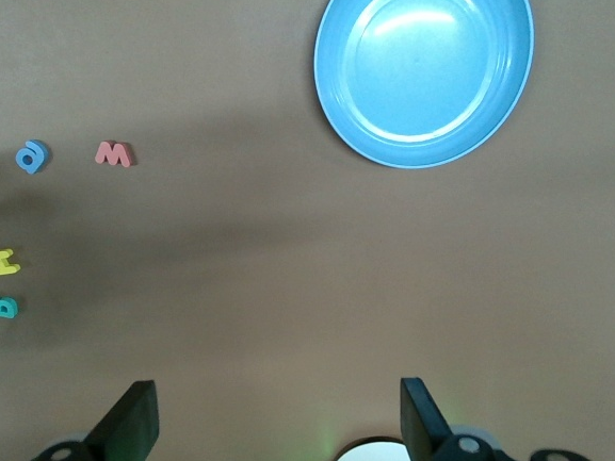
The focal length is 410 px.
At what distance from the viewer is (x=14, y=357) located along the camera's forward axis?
540 millimetres

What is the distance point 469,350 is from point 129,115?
488 mm

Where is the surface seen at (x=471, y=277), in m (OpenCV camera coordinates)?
(0.194, 0.056, 0.485)

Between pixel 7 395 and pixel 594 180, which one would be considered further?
pixel 7 395

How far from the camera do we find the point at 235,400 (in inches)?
22.35

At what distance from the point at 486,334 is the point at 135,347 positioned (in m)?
0.451

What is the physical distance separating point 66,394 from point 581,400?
2.344 ft

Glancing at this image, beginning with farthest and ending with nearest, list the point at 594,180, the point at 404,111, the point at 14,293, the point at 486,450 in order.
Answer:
the point at 14,293, the point at 594,180, the point at 404,111, the point at 486,450

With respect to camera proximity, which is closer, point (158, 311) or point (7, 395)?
point (158, 311)

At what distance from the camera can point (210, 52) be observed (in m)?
0.390

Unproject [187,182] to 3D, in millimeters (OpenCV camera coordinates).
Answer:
(-129, -51, 442)

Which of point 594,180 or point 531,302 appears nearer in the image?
point 594,180

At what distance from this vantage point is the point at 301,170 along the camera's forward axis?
17.18 inches

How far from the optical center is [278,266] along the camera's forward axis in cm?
48.2

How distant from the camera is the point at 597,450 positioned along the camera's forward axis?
0.602 meters

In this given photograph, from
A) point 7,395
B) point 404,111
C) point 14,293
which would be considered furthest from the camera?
point 7,395

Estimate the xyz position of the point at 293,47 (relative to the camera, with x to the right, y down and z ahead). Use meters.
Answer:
(-0.013, -0.172, 0.388)

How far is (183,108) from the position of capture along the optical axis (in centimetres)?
41.1

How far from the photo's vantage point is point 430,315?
0.508 m

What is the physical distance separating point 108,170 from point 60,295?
181 mm

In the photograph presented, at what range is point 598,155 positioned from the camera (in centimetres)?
42.6

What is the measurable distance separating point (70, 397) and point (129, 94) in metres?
0.432

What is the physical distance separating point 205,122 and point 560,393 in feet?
1.891
